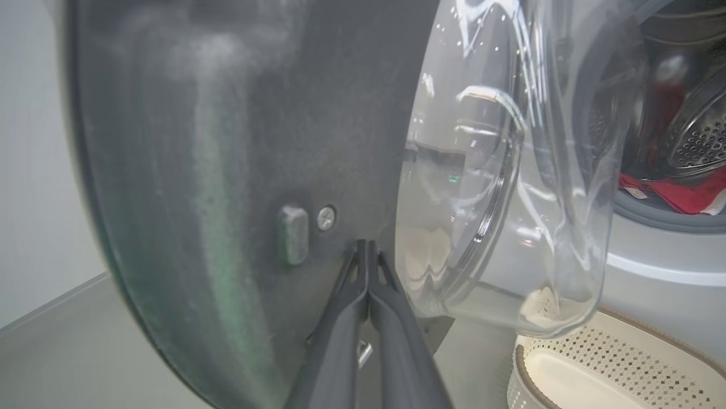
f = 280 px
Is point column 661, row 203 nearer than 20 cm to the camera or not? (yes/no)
No.
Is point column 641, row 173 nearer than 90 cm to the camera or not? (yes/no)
Yes.
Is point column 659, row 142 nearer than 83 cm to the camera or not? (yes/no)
Yes.
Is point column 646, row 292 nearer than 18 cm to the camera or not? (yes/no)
No.
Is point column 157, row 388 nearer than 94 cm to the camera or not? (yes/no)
Yes.
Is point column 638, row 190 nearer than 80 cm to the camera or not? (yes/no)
Yes.
